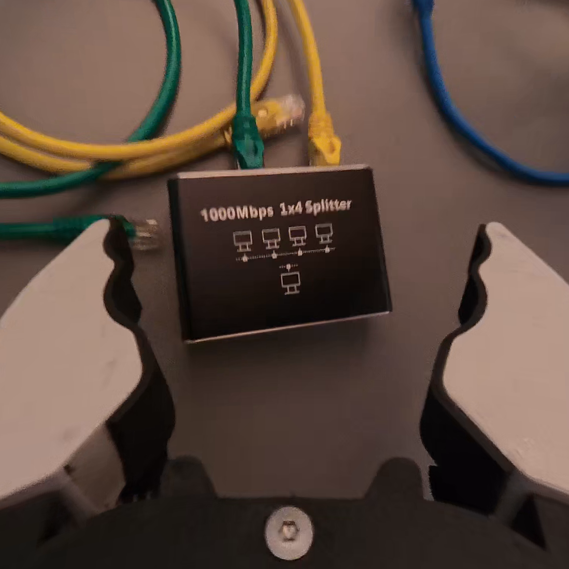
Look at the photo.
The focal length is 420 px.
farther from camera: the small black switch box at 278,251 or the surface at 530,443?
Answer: small black switch box at 278,251
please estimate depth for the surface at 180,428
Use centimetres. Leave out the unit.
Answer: 17.8
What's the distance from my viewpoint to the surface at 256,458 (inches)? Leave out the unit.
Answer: 7.2
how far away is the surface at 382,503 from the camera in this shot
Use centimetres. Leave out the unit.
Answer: 5.5
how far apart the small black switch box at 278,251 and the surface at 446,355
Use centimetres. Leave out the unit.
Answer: 9.2
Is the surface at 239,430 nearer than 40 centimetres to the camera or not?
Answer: yes
